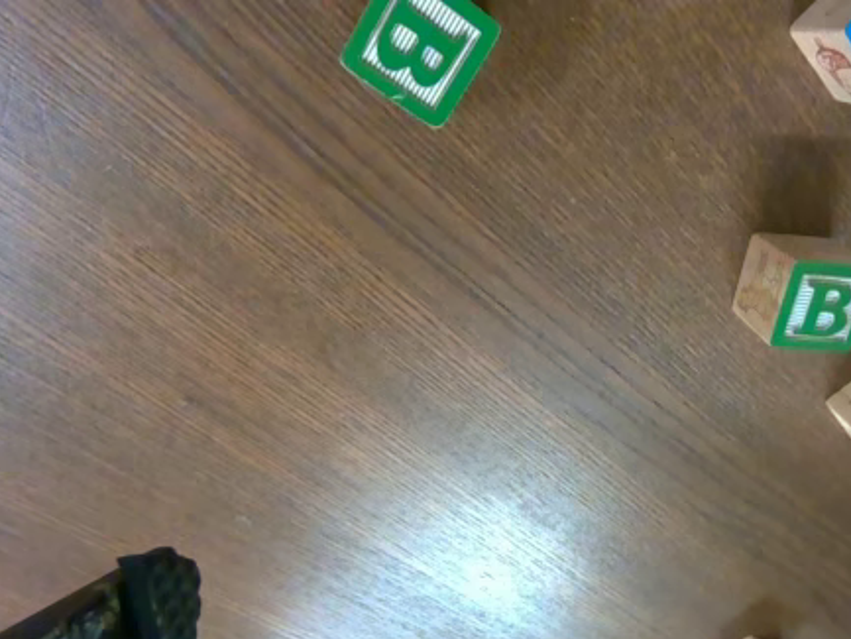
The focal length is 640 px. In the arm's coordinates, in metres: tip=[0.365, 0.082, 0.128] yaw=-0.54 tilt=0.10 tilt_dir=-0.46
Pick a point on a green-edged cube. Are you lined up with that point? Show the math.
Green-edged cube: pixel (806, 282)
Where the gripper would land: (471, 280)
Gap right in the image ~ 0.103 m
Gap up in the image ~ 0.008 m
Image right, in the arm's axes = (cos(yaw), sin(yaw)) = (cos(-0.54), sin(-0.54)) = (0.858, -0.514)
Image up, in the arm's axes = (-sin(yaw), cos(yaw)) = (0.514, 0.858)
Move = gap right * image right + gap up * image up = 0.103 * (0.858, -0.514) + 0.008 * (0.514, 0.858) = (0.092, -0.046) m
New position = tip + move = (0.365, 0.082) + (0.092, -0.046) = (0.457, 0.036) m
Length of the move = sqrt(0.092**2 + (-0.046)**2) = 0.103 m
Lined up (within 0.02 m)? 0.103 >= 0.02, so no
